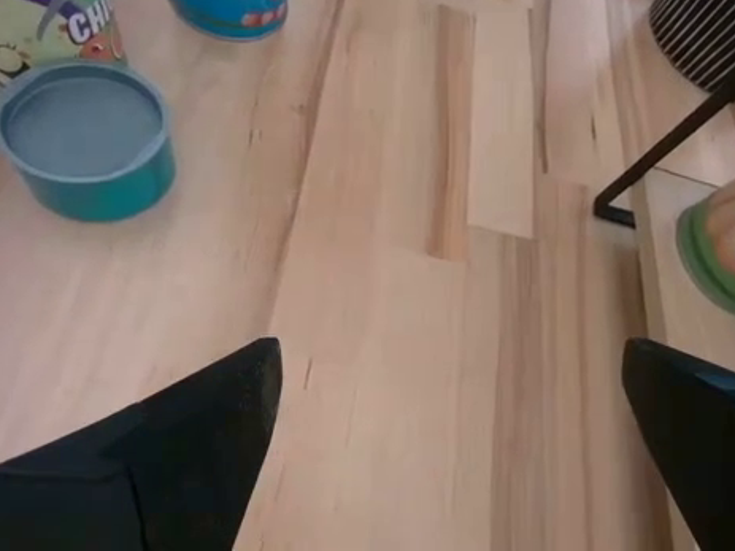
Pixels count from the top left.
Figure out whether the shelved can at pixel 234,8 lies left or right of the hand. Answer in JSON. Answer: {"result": "left"}
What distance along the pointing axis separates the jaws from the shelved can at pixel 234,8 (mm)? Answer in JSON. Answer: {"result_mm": 216}
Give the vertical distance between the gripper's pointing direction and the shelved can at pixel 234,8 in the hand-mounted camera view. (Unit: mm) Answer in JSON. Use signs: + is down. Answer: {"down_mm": -90}
